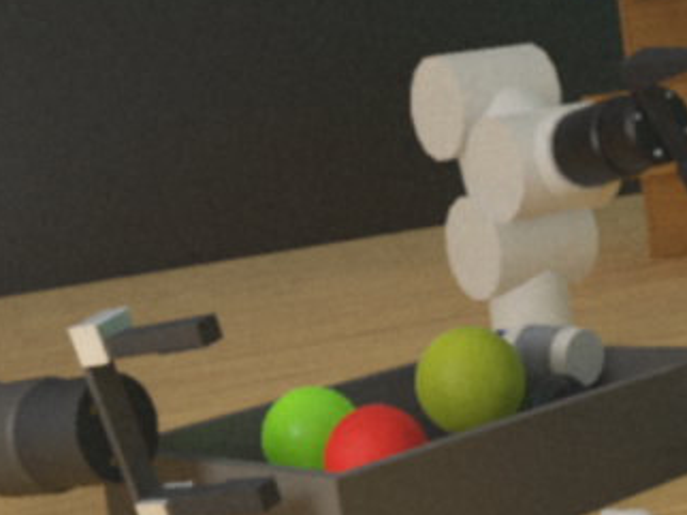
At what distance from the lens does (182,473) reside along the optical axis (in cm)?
98.0

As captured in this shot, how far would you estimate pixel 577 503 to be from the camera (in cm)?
98.8

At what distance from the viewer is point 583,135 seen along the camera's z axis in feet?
4.227

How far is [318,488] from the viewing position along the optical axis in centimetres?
87.3

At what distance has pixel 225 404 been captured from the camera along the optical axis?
5.366 feet

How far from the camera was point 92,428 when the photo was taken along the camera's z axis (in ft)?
2.936

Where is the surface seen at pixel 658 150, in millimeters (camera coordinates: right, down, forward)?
(252, -85, 1238)

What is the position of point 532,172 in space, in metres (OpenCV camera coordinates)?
(0.166, -0.075, 1.355)

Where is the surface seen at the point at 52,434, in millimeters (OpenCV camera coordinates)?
(-172, 105, 897)

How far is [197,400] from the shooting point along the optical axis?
169.1cm

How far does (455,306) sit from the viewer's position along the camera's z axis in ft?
7.261

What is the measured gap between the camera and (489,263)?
1416mm
